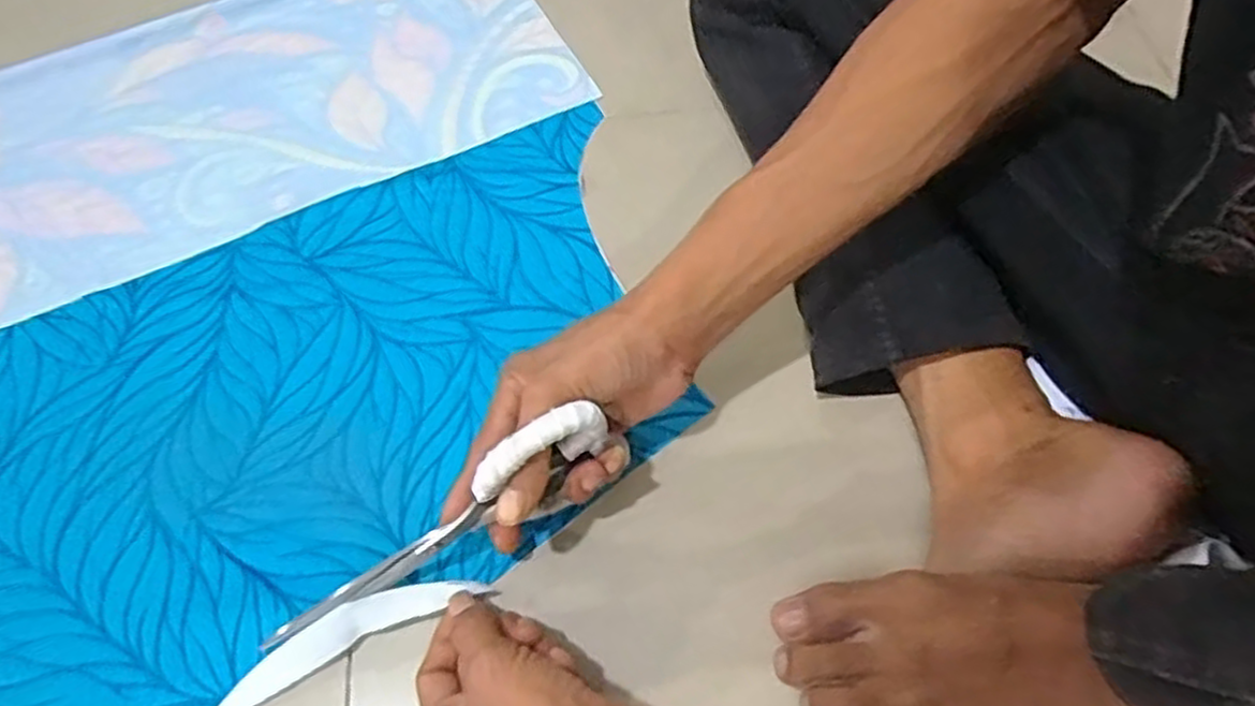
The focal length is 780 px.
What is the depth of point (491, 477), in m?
0.39
